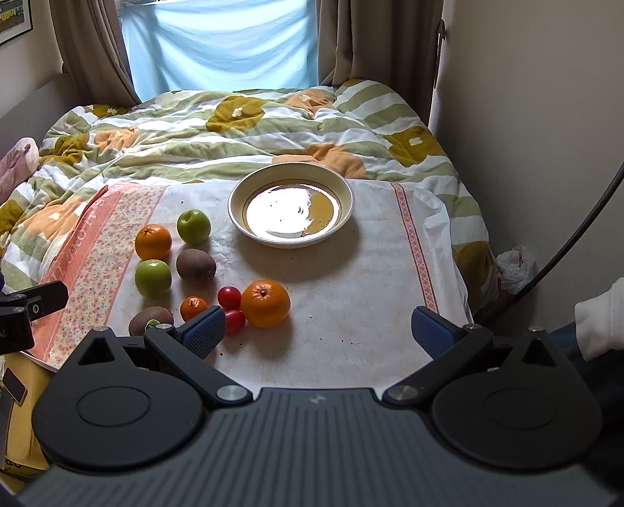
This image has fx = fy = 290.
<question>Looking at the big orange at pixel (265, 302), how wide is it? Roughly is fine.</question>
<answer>6 centimeters</answer>
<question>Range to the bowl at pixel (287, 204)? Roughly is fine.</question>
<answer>48 centimeters</answer>
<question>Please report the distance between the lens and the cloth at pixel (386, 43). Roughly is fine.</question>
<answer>110 centimeters</answer>
